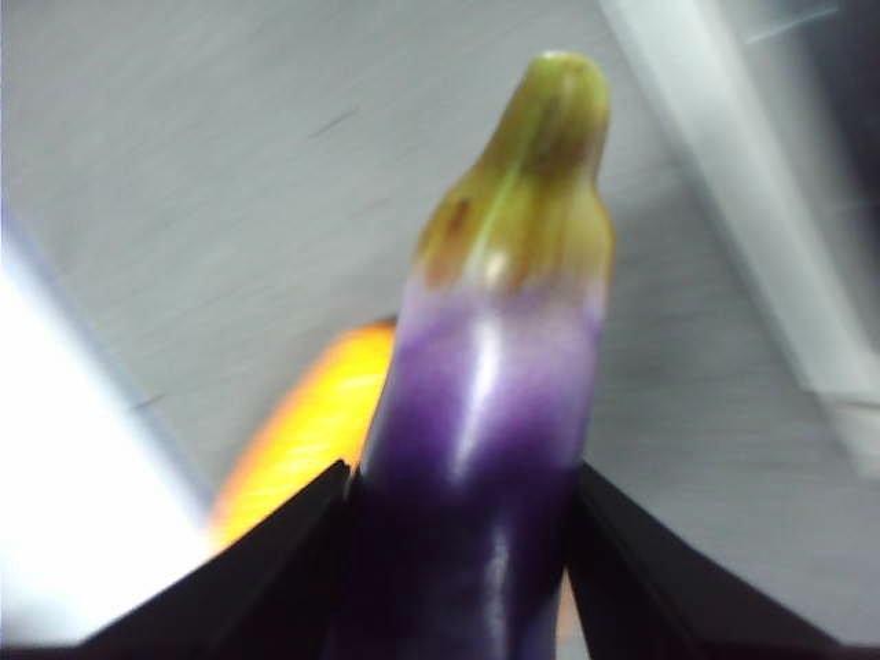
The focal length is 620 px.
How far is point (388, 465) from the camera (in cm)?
9.5
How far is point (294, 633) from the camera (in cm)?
9.0
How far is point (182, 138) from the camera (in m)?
0.30
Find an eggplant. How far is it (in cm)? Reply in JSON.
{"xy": [481, 414], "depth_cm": 9.0}
